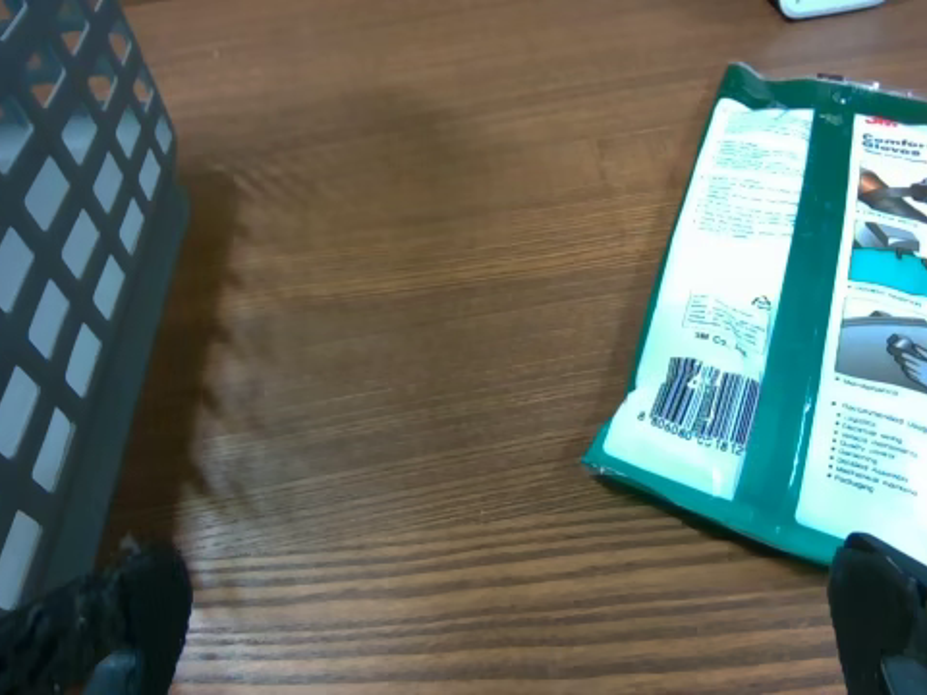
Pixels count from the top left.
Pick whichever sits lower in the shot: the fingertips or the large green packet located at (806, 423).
the fingertips
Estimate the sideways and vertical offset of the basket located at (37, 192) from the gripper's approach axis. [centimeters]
15.9 cm left and 2.8 cm up
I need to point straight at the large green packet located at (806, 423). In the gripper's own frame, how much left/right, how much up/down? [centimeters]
10.6 cm right and 5.2 cm down
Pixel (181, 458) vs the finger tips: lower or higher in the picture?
higher
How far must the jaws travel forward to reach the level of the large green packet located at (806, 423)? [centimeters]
12.1 cm
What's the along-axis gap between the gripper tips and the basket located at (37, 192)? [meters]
0.137 m
